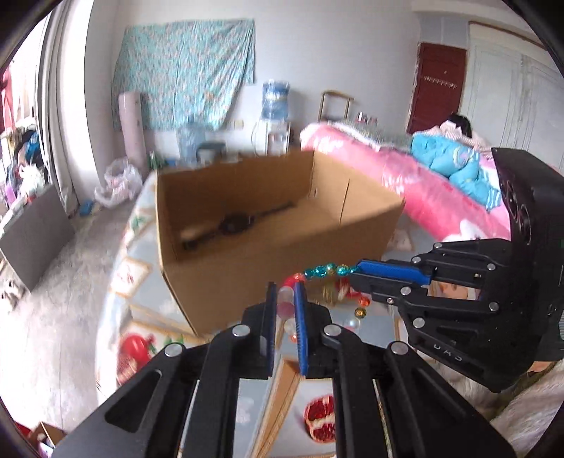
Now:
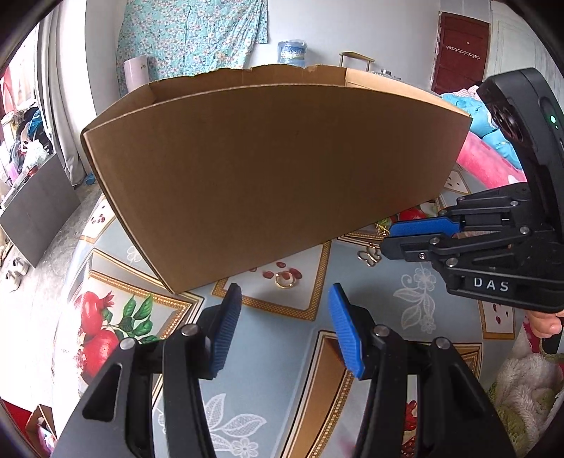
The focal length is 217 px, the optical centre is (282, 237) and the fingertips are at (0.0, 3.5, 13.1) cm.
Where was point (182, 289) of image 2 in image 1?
[202, 333]
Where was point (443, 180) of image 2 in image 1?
[384, 243]
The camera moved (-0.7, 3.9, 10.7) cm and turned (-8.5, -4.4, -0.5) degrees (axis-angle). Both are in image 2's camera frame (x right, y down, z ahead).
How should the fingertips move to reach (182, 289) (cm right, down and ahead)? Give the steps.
In image 1: (202, 333)
Lens distortion: too large to triangulate
Estimated depth: about 13.0 cm
Right of the camera: about -6.6 cm
Down from the camera: about 3.5 cm
Offset = (right, down, depth) - fingertips = (-6.6, 3.5, 13.0) - (0.0, 3.5, 13.1) = (-6.6, 0.0, -0.1) cm
Is that point where the fingertips would close? no
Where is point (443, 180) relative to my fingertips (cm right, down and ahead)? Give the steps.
In image 1: (384, 243)
Lens distortion: too large to triangulate
Estimated depth: about 19.0 cm
Right of the camera: about 18.3 cm
Down from the camera: about -6.5 cm
Offset = (right, down, depth) - fingertips = (18.3, -6.5, 19.0) - (0.0, 3.5, 13.1) = (18.3, -10.0, 5.9) cm
Is that point where the fingertips would close? no
